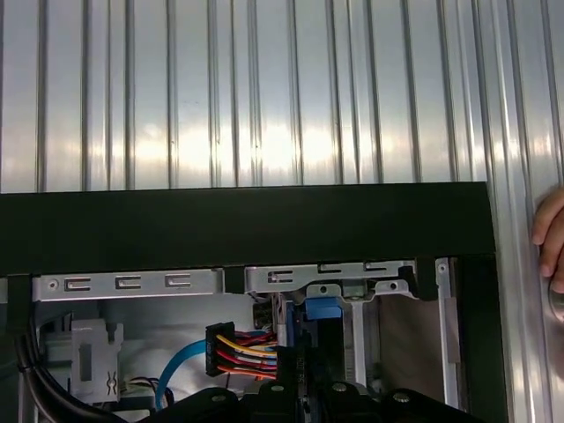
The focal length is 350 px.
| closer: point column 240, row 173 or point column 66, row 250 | Point column 66, row 250 |
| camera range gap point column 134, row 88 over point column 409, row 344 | 8.4 centimeters |
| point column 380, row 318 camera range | 32.3 centimeters |
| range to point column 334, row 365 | 17.6 centimeters |
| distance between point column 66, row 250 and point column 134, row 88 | 23.6 centimeters |
